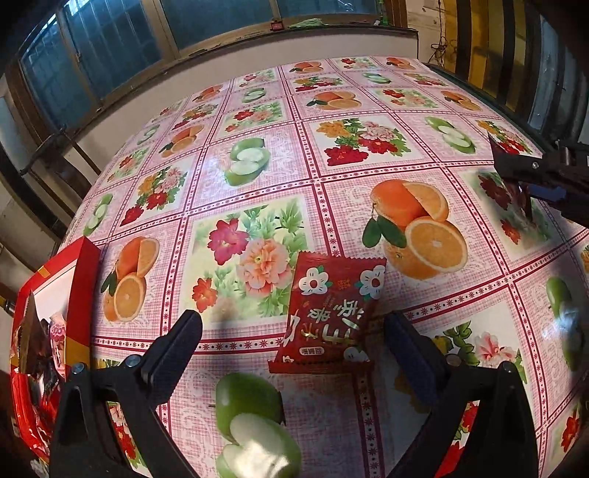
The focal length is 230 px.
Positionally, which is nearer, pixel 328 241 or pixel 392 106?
pixel 328 241

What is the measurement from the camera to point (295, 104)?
0.955 feet

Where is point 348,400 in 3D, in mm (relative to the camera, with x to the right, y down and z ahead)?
(28, 78, 94)

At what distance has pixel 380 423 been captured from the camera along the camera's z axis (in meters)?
0.083

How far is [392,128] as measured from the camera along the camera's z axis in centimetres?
21.5

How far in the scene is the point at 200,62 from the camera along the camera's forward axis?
0.819m

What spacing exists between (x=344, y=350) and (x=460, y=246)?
111 mm

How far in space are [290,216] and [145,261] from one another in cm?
13.5

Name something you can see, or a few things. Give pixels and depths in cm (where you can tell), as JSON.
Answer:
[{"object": "red open box", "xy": [55, 294]}, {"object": "pink fruit-and-flower tablecloth", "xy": [331, 147], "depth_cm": 20.6}, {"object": "red snack packet", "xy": [330, 313], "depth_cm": 10.5}]

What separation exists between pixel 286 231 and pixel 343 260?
0.172 ft

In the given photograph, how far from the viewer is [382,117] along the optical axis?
0.232 m

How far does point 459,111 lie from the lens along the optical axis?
23.2cm

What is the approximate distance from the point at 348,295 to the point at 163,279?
0.138 meters

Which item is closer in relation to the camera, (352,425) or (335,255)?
(352,425)

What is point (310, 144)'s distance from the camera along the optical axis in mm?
216

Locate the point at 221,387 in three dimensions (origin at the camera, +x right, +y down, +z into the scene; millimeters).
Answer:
(-42, 81, 107)

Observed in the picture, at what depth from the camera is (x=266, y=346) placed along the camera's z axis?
118 millimetres

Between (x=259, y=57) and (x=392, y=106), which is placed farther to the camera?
(x=259, y=57)
